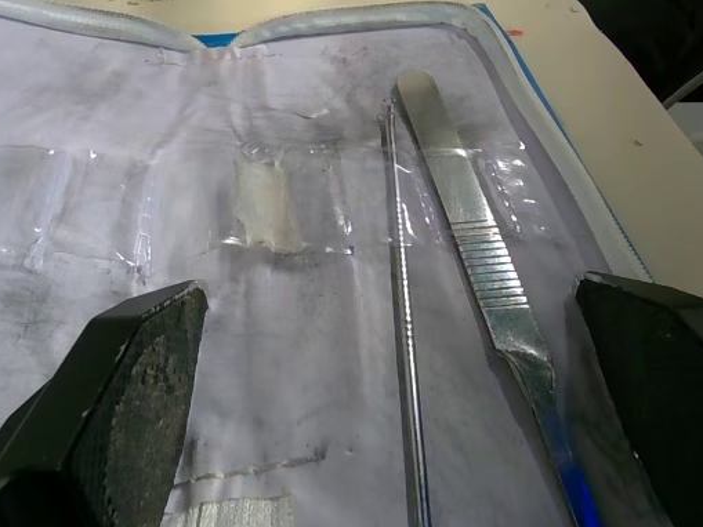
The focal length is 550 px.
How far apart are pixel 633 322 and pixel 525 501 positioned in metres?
0.031

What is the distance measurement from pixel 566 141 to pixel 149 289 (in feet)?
0.331

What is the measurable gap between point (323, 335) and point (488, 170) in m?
0.058

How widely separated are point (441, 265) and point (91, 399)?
0.232 ft

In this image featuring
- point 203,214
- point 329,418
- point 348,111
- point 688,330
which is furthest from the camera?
point 348,111

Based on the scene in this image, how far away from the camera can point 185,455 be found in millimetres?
85

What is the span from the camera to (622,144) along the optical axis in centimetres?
14.2

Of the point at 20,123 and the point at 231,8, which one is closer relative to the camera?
the point at 20,123

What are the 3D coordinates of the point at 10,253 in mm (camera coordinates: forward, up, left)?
(100, 2, 64)

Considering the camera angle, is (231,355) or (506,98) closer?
(231,355)

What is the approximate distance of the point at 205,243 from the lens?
111 millimetres

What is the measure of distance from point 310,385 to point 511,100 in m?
0.098

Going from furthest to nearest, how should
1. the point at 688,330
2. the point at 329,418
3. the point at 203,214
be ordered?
the point at 203,214 > the point at 329,418 > the point at 688,330

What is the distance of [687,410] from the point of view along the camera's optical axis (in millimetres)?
71

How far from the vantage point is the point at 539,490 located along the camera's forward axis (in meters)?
0.084

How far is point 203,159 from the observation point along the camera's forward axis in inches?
4.97

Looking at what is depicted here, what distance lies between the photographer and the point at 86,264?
4.03 inches

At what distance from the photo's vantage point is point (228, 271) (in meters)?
0.107

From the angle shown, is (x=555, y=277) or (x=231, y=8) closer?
(x=555, y=277)

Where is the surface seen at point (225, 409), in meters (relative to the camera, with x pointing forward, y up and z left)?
(0.090, -0.024, 0.021)

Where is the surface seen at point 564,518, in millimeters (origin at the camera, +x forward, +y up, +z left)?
(82, -38, -31)

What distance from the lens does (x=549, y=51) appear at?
6.73 inches

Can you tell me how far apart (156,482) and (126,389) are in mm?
17
